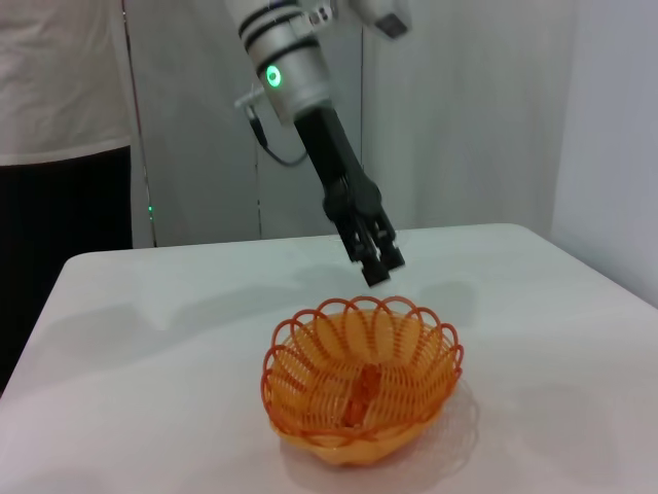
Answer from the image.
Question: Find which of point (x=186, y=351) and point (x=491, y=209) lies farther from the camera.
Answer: Point (x=491, y=209).

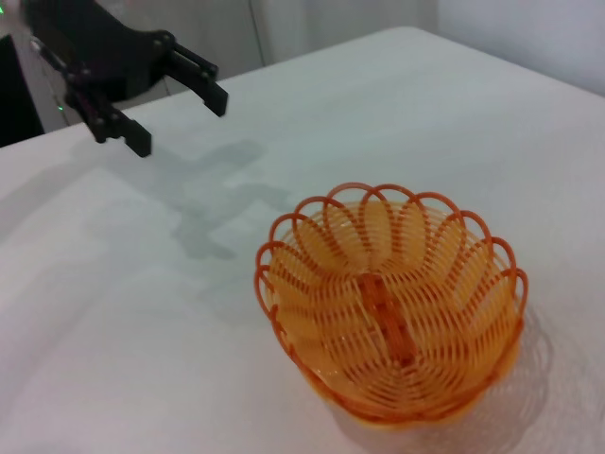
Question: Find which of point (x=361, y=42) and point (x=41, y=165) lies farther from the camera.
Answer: Point (x=361, y=42).

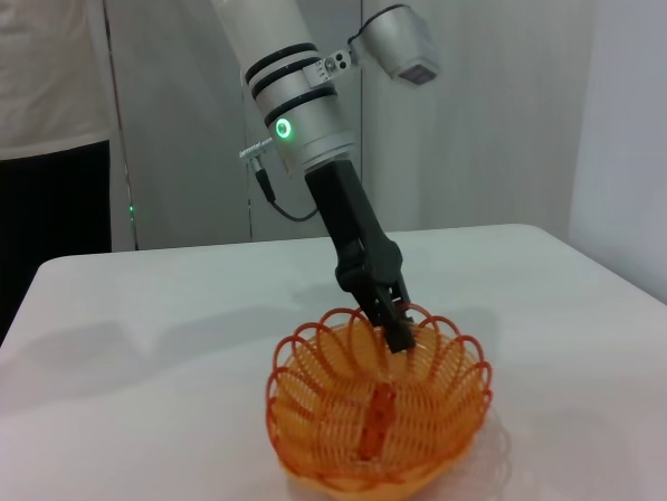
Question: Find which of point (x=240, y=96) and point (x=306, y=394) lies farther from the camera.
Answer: Point (x=240, y=96).

